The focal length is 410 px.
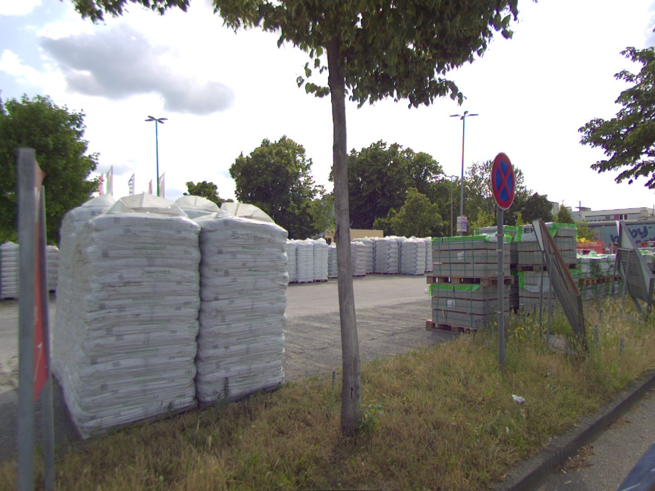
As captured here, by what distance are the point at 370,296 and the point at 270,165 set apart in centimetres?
5844

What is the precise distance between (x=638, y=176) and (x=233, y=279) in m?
14.3

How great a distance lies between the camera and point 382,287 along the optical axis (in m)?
16.0

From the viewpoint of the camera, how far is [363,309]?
1016 centimetres

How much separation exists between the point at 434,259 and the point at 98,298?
5.29 meters

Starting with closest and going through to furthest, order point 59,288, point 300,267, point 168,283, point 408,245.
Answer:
point 59,288
point 168,283
point 300,267
point 408,245

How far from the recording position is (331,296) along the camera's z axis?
13.2 metres

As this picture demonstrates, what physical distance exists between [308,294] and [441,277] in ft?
23.8

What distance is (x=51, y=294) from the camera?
2217mm

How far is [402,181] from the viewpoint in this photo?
243 feet

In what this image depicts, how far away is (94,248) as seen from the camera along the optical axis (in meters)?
3.03

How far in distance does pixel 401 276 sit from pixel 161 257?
63.5 ft

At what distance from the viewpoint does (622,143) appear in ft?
38.6

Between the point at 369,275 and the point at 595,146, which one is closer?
the point at 595,146

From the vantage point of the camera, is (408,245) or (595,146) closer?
(595,146)

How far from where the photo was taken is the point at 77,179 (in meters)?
16.4

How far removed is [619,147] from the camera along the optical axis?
472 inches

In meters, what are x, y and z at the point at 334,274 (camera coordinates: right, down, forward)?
(0.36, 1.42, 20.93)

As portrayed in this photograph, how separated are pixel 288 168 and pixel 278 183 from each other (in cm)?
345

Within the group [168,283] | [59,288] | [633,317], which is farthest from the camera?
[633,317]

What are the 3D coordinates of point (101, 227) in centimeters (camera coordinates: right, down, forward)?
(-163, -12, 299)

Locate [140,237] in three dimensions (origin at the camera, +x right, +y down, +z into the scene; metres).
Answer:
(-1.42, -0.06, 3.15)

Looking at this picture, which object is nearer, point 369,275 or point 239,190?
point 369,275
